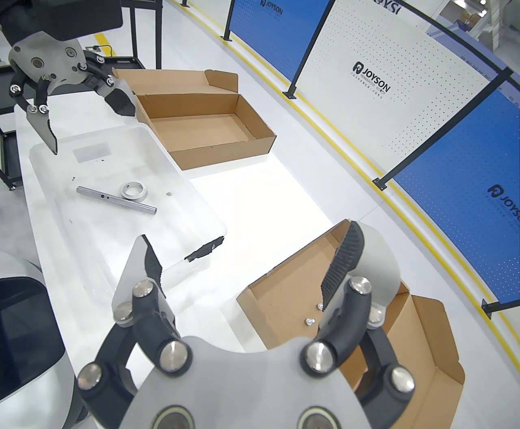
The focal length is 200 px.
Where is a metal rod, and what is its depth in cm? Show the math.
Position in the image: (100, 196)
Edges: (76, 188), (156, 212)
Size in pixels = √((156 - 76)² + (212 - 188)²) = 84 px
Physical size ≈ 15.1 cm
Depth = focal length · physical size / size in pixels = 200 · 15.1 / 84 = 36.0 cm
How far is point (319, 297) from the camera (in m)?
0.41
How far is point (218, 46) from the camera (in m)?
2.26
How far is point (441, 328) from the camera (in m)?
0.38
